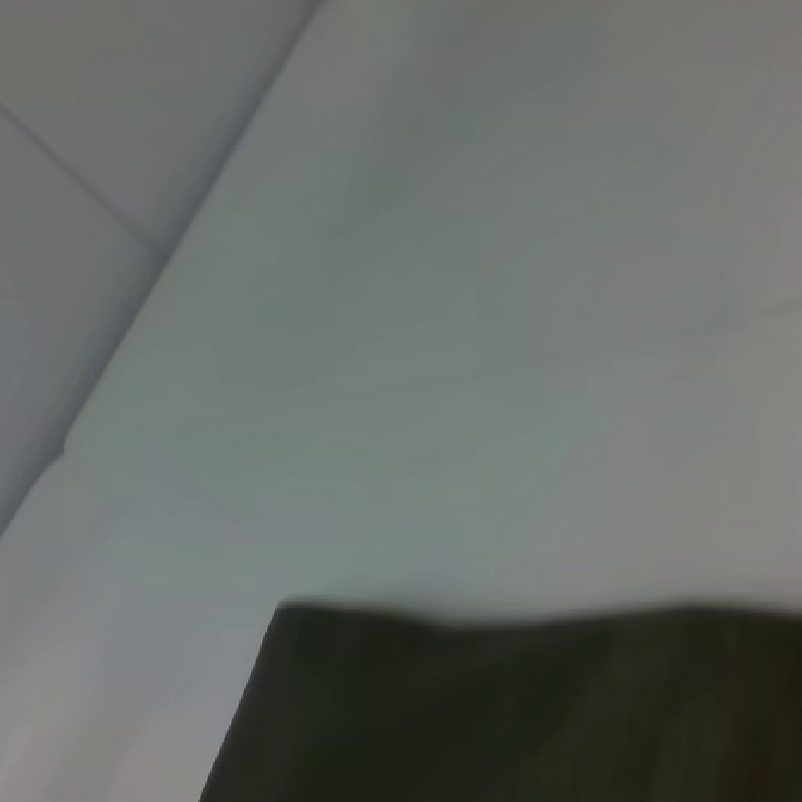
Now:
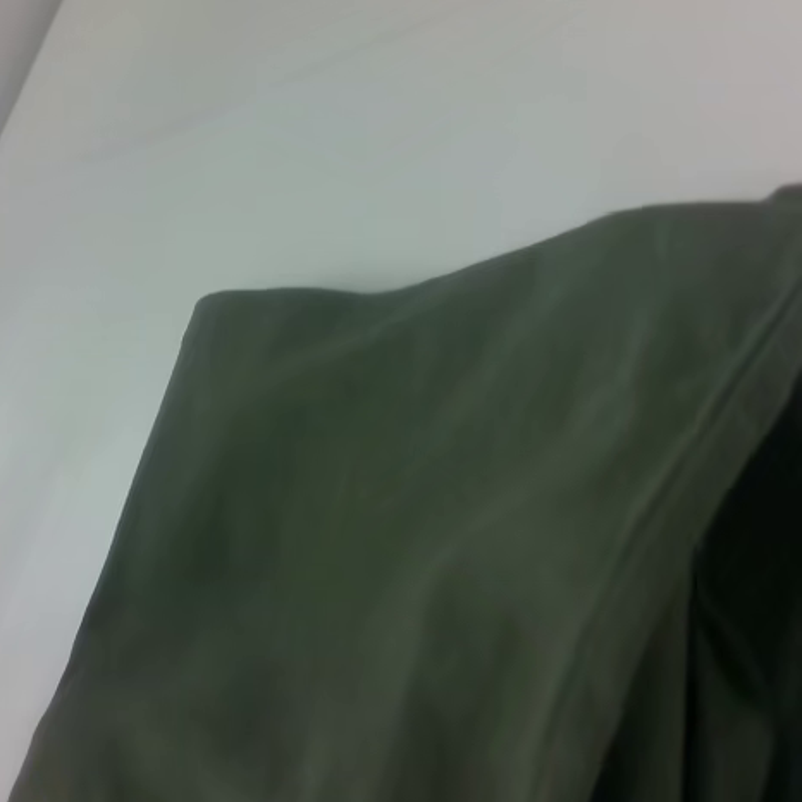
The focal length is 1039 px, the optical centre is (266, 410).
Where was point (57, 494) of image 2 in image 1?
[122, 782]
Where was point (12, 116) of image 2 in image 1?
[107, 374]
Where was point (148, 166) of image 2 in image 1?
[236, 450]
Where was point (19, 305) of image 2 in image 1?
[99, 567]
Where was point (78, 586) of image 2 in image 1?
out of view
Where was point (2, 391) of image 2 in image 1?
[74, 655]
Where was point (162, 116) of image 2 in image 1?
[252, 403]
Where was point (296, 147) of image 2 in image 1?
[381, 463]
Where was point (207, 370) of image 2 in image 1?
[285, 682]
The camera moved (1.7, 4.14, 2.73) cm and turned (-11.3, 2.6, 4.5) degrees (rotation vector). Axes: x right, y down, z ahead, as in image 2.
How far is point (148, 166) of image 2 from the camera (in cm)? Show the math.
Same point in image 1: (236, 450)
Lens distortion: small
With the camera's turn undone = (236, 450) rotated by (11.3, -2.6, -4.5) degrees = (183, 248)
Parallax in y = 248 - 166 = 82 px
Pixels from centre = 248 - 410 = -162 px
Depth = (focal length × move down - pixels from centre × move ahead) / parallax = (1039 × 4.14 - (-162) × 2.73) / 82 = (4301.46 - (-442.26)) / 82 = 4743.72 / 82 = 57.9 cm
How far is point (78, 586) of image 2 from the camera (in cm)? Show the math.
Same point in image 1: out of view, so can't triangulate
Depth by eye ≈ 43.5 cm
